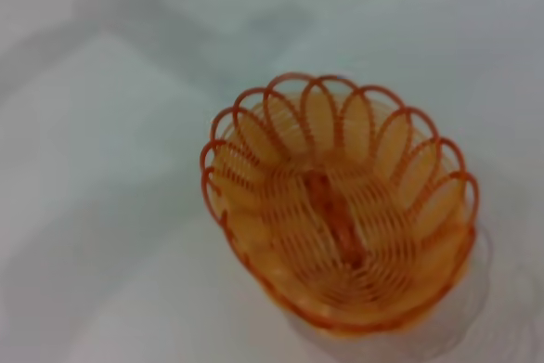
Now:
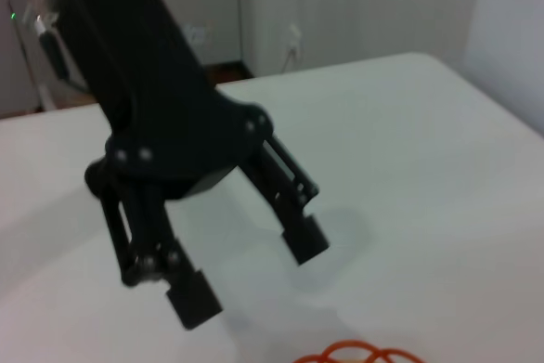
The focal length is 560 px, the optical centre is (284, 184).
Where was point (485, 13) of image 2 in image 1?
out of view
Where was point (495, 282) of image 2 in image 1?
[423, 50]
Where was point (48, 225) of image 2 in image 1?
[18, 65]
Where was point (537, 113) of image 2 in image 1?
out of view
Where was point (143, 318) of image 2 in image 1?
[117, 119]
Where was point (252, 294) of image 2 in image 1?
[211, 90]
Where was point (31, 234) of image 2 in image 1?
[4, 74]
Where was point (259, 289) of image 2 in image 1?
[216, 85]
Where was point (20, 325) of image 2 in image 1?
[11, 138]
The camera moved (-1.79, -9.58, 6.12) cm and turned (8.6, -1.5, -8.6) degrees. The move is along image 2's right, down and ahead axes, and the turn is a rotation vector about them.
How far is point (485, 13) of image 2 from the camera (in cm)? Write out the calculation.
In image 1: out of view, so can't triangulate
Depth ≈ 66.8 cm
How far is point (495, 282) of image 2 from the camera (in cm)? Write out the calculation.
In image 1: (423, 50)
Lens distortion: small
Corrected for the turn = (423, 50) rotated by (-8.6, 1.5, 8.6) degrees = (448, 158)
Parallax in y = 158 − 282 = -124 px
Pixels from centre = 158 − 184 = -26 px
Depth = (focal length × move down − pixels from centre × move ahead) / parallax = (560 × (-9.58) − (-26) × 6.12) / (-124) = (-5364.8 − (-159.12)) / (-124) = -5205.68 / (-124) = 42.0 cm
